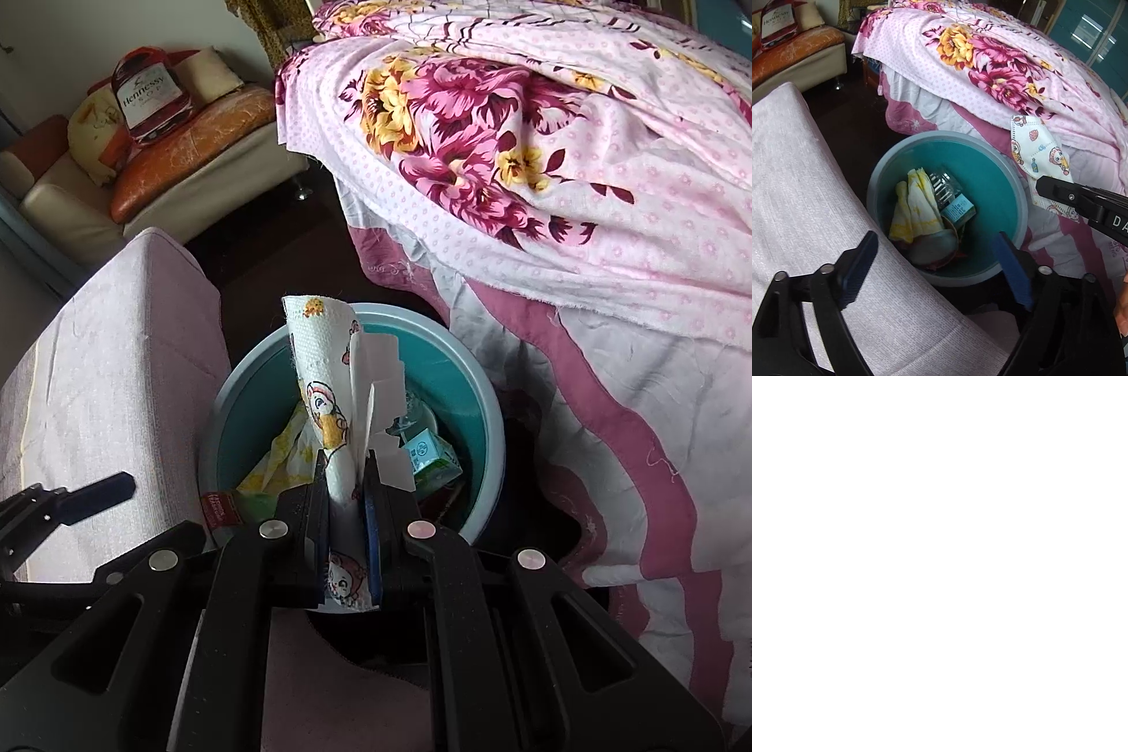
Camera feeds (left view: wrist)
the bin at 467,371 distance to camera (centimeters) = 24.1
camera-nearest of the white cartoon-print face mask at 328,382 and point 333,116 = white cartoon-print face mask at 328,382
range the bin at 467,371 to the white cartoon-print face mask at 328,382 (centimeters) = 15.3
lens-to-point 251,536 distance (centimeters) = 7.3
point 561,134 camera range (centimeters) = 15.3
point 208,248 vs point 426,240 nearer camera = point 426,240
